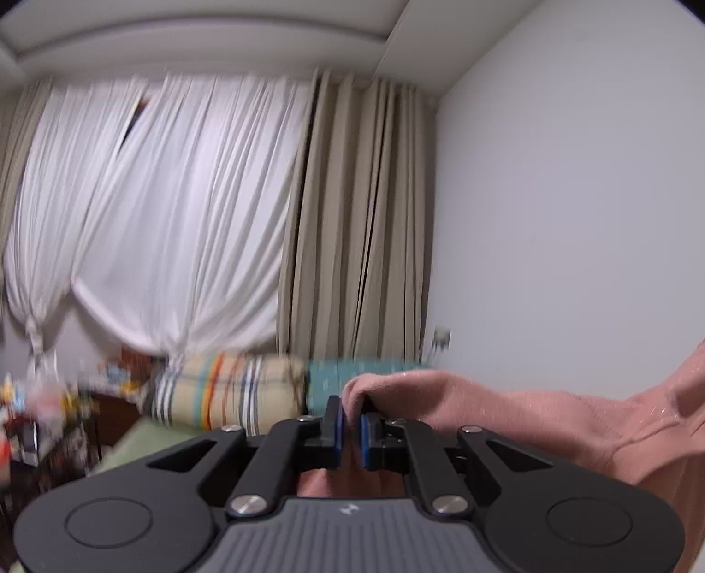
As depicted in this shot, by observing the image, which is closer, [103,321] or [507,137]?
[507,137]

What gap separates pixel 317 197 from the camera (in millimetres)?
1922

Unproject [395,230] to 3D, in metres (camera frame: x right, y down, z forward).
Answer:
(0.255, -0.336, 2.042)

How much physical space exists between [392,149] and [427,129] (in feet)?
1.124

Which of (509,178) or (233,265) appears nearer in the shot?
(509,178)

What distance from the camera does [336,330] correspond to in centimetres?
193.2

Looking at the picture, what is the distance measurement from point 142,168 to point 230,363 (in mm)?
1375

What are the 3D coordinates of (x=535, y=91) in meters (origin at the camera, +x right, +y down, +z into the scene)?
(0.779, -0.866, 1.167)

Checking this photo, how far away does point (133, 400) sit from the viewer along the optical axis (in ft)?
4.800

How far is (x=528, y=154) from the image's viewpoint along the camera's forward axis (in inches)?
48.71

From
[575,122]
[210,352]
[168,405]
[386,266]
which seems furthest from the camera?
[386,266]

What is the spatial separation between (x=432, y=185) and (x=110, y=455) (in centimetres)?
222.8

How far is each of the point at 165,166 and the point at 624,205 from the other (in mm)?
2250

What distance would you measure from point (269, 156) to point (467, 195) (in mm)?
1142

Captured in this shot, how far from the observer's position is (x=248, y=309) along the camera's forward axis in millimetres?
1826

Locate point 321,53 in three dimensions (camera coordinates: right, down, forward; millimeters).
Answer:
(-192, -1496, 1826)

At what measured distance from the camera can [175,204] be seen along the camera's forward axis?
5.903ft

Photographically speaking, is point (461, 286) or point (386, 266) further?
point (386, 266)

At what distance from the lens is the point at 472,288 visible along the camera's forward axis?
1580 millimetres

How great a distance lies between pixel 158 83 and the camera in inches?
71.16

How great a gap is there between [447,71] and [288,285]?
65.17 inches

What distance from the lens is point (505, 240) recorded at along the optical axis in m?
1.365

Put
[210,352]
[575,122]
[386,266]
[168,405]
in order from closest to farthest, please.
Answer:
[575,122]
[168,405]
[210,352]
[386,266]
